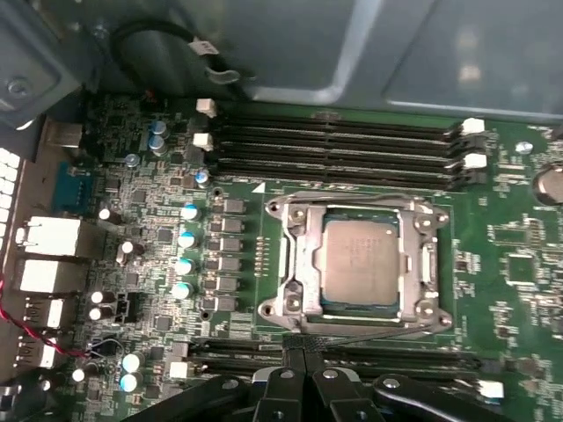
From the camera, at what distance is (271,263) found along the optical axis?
0.615 ft

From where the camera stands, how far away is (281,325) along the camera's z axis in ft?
0.591

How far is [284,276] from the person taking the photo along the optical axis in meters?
0.182

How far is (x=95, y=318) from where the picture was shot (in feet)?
0.551

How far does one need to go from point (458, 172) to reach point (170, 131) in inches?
6.49

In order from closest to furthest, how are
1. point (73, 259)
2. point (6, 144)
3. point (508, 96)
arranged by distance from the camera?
1. point (6, 144)
2. point (73, 259)
3. point (508, 96)

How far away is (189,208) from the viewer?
18.3 cm

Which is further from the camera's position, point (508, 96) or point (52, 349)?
point (508, 96)

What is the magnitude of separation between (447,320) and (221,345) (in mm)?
120

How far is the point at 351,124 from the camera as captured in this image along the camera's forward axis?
0.661 feet

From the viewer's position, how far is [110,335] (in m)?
0.175

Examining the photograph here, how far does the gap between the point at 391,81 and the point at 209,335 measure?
0.163m

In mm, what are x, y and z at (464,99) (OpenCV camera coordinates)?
(103, -65, 195)

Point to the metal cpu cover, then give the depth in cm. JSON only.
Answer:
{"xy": [299, 265], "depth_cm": 18.3}

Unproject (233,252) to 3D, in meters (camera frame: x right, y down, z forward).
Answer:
(-0.026, 0.020, 0.186)

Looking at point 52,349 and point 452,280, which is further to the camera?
point 452,280

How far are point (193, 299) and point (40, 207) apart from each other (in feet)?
0.288

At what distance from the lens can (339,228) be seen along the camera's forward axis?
0.185 metres
